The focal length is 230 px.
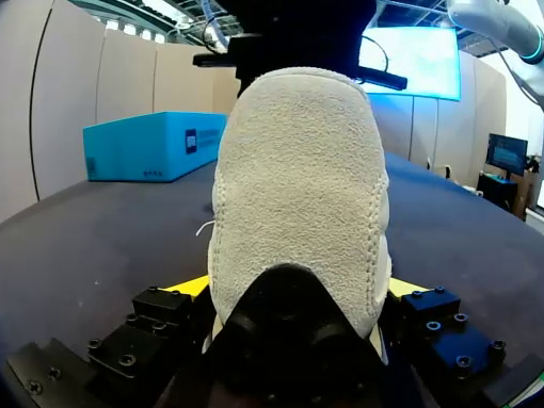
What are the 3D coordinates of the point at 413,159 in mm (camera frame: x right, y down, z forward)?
(1399, -438, 1898)

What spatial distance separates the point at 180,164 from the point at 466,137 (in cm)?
256.6

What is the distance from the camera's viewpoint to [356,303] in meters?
0.07

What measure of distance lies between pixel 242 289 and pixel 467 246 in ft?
0.78

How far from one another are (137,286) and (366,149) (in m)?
0.18

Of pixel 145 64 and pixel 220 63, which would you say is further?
pixel 145 64

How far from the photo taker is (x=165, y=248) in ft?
0.65

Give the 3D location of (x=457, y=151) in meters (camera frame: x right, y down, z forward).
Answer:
(1.892, -0.523, 1.701)

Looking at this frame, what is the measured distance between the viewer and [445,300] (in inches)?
2.55

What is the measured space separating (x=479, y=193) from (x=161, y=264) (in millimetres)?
2153

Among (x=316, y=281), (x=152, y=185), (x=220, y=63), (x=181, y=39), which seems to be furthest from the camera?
(x=181, y=39)

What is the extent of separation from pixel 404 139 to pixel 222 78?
2177 millimetres

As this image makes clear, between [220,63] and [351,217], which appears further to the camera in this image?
[220,63]

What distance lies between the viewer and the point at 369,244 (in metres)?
0.07

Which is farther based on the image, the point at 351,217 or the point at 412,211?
the point at 412,211

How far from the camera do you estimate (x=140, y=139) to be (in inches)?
15.59

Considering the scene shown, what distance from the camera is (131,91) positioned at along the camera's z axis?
172.0 cm

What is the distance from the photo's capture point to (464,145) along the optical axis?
1654mm

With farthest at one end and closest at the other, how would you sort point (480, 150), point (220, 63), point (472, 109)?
point (480, 150) > point (472, 109) > point (220, 63)

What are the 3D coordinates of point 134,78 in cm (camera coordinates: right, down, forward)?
(-142.1, -121.3, 169.4)

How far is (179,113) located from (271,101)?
42.3 cm

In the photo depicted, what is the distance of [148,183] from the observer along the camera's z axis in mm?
422

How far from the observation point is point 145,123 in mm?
382
